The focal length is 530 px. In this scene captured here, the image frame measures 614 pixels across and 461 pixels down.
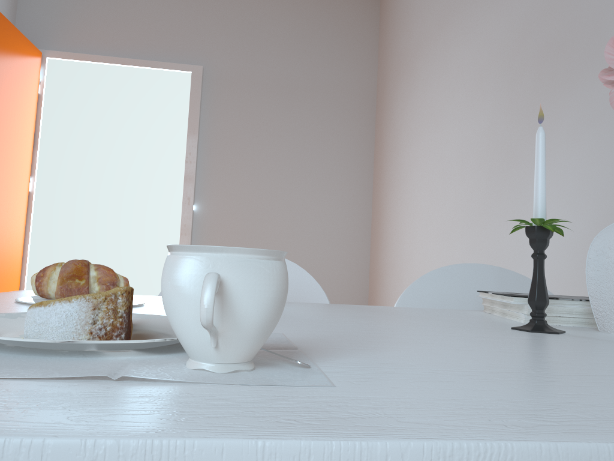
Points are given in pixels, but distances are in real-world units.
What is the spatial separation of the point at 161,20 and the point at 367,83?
1.35m

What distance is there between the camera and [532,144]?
1666 millimetres

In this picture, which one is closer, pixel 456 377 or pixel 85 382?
pixel 85 382

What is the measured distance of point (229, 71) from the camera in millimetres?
3324

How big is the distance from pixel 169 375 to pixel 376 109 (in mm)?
3301

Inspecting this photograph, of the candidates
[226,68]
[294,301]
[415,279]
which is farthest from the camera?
[226,68]

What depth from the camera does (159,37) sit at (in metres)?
3.28

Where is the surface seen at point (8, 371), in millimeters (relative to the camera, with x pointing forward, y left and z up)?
(273, 145, -76)

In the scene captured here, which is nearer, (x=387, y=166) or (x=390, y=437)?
(x=390, y=437)

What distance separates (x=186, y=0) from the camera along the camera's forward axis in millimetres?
3322

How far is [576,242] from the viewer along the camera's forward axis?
143 cm

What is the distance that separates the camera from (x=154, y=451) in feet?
0.60

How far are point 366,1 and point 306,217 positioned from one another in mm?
1484

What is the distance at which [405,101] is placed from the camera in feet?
9.46

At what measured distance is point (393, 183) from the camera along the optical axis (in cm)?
300

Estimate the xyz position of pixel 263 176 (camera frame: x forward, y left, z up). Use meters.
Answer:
(3.30, 0.17, 0.30)

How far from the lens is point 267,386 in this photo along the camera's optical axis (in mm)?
273

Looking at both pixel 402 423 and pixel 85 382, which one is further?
pixel 85 382

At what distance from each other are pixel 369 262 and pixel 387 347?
2941mm

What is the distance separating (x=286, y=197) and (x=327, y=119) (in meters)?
0.57

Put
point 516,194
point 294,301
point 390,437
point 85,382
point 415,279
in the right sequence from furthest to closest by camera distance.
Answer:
1. point 415,279
2. point 516,194
3. point 294,301
4. point 85,382
5. point 390,437

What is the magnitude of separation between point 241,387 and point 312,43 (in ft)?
11.1

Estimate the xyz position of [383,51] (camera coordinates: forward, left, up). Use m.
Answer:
(3.35, -0.58, 1.09)
